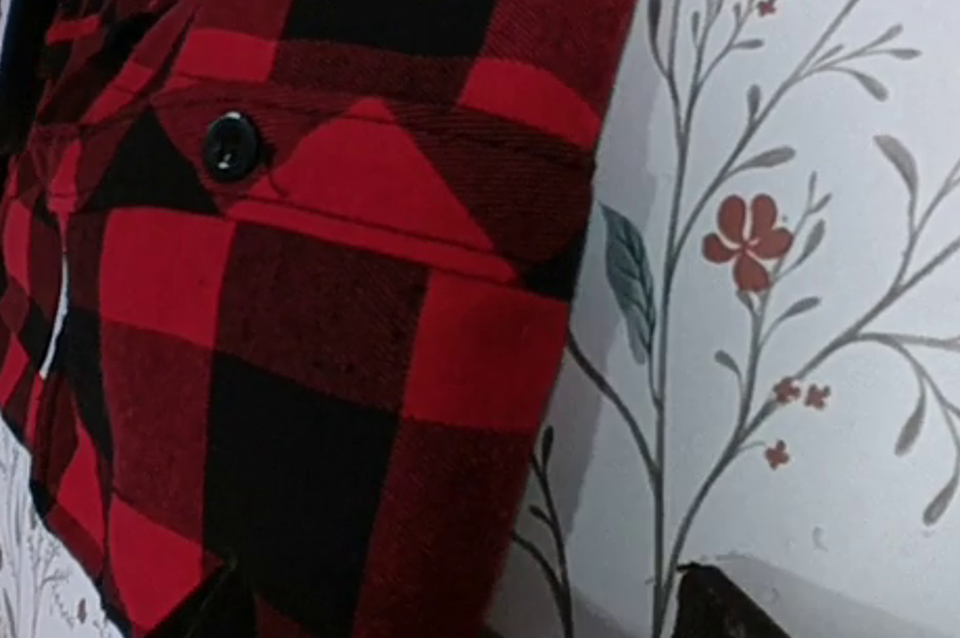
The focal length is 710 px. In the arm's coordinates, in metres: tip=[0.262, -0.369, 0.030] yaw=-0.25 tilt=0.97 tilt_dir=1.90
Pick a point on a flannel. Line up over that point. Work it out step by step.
Flannel: pixel (295, 192)
Spot straight below the gripper: (560, 581)
Error right in the image ≈ -0.024 m
Error up in the image ≈ 0.065 m
Image right, in the arm's axes = (cos(yaw), sin(yaw)) = (cos(-0.25), sin(-0.25)) = (0.969, -0.247)
Image up, in the arm's axes = (-sin(yaw), cos(yaw)) = (0.247, 0.969)
Move = error right × image right + error up × image up = -0.024 × (0.969, -0.247) + 0.065 × (0.247, 0.969) = (-0.007, 0.069) m
Target = tip + move = (0.262, -0.369) + (-0.007, 0.069) = (0.255, -0.300) m
Distance to move = √((-0.007)² + 0.069²) = 0.069 m
Lined up before the move (within 0.02 m)? 0.069 ≥ 0.02, so no
